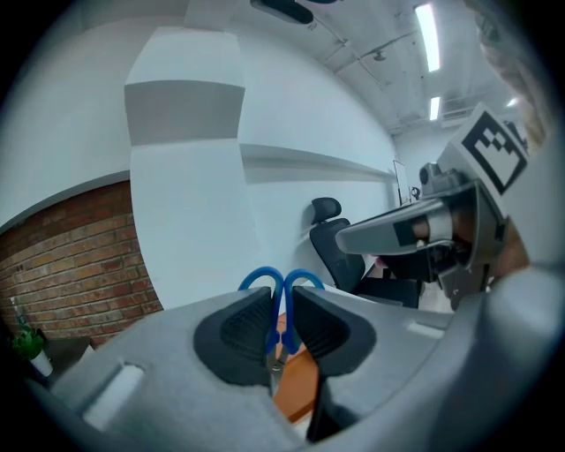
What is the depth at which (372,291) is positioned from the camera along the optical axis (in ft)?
2.62

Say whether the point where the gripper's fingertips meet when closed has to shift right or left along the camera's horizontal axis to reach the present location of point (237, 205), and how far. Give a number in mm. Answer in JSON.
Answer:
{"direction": "left", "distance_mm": 183}

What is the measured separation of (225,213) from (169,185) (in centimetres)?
22.0

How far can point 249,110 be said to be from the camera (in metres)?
0.55

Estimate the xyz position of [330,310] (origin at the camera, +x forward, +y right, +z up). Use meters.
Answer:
(0.066, 0.028, -0.051)

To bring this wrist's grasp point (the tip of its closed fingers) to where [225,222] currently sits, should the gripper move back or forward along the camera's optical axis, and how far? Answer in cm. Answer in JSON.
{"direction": "forward", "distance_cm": 36.2}

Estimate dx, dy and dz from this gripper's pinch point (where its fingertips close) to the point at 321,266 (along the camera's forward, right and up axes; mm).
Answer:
(953, 321, -311)

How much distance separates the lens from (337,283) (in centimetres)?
79.5

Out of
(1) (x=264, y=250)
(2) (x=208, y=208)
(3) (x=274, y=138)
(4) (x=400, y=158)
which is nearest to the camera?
(2) (x=208, y=208)

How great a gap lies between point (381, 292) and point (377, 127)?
10.327 feet

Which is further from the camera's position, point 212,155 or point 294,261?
point 294,261

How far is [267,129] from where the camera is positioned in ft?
1.99

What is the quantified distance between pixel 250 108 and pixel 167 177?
526mm

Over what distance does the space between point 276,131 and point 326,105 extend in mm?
822

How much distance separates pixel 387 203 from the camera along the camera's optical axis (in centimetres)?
240.7

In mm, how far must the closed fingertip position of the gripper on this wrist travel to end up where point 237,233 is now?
428

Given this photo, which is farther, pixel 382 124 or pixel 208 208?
pixel 382 124

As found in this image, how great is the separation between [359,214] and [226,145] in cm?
159.0

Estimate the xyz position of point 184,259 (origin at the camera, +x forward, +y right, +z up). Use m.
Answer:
(0.385, -0.333, -0.127)

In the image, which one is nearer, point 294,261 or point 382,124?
point 294,261

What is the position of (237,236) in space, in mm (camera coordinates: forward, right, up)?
(497, -173, -51)

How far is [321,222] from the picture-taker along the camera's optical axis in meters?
0.98

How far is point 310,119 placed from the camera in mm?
819

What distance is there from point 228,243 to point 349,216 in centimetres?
127.8

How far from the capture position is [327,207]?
3.256 feet

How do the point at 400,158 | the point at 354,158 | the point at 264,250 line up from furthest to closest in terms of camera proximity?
the point at 400,158, the point at 354,158, the point at 264,250

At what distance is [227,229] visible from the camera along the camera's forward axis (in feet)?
1.56
